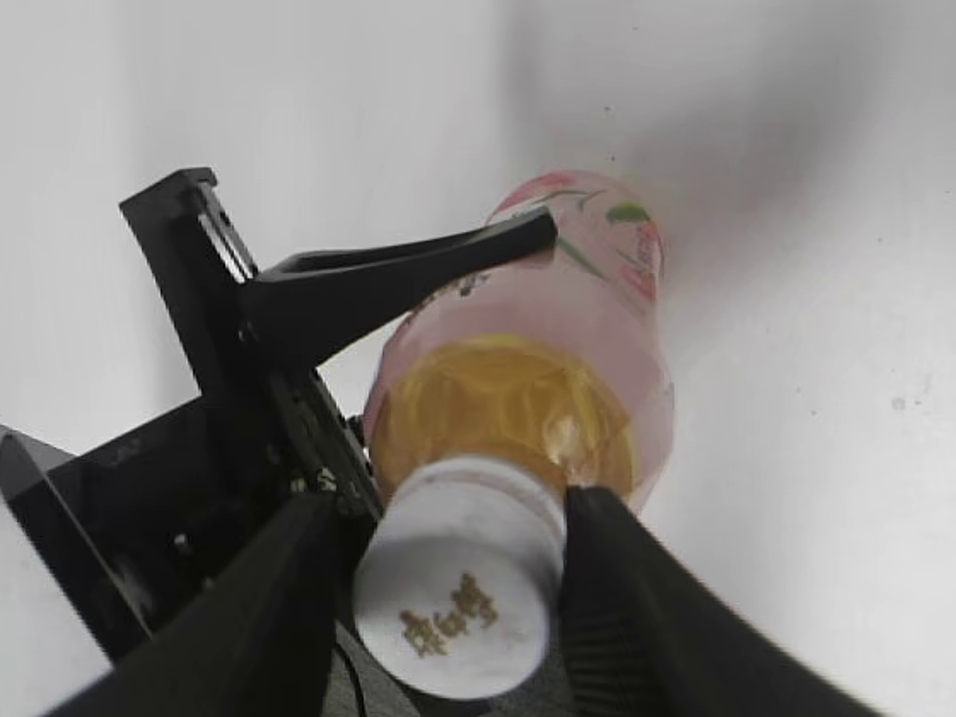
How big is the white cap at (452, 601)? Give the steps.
Physical span ≈ 3.4 cm
Endpoints: (435, 693), (481, 457)
Span in the image = √((481 − 435)² + (693 − 457)²) = 240 px
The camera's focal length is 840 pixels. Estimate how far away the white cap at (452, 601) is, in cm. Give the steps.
Depth = focal length × physical span ÷ span in the image = 840 × 3.4 ÷ 240 = 11.9 cm
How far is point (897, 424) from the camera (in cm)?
27.5
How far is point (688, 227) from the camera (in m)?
0.296
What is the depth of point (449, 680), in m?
0.117
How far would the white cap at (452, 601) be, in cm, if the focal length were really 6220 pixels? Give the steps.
Depth = focal length × physical span ÷ span in the image = 6220 × 3.4 ÷ 240 = 88.1 cm
